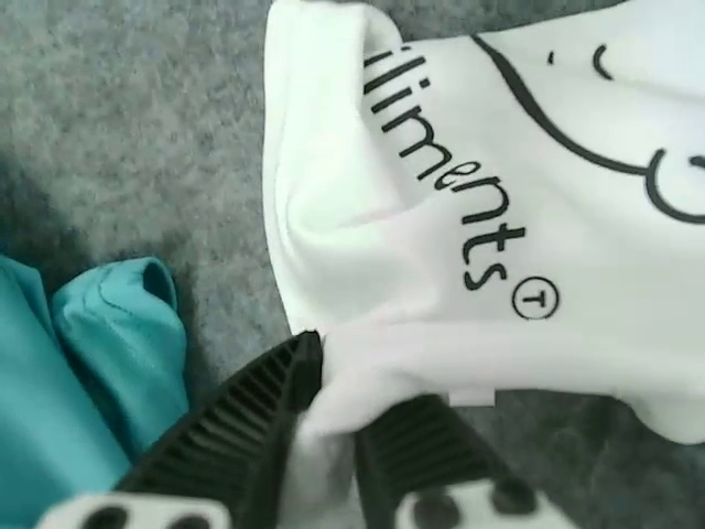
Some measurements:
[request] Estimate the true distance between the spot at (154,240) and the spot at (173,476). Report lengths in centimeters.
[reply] ~10.1 centimeters
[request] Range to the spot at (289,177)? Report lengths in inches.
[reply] Roughly 5.6 inches from the viewpoint.
